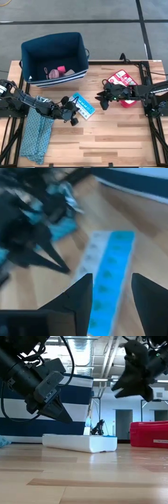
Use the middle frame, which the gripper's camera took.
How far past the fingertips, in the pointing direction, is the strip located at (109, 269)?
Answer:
I'd say 13.7 cm.
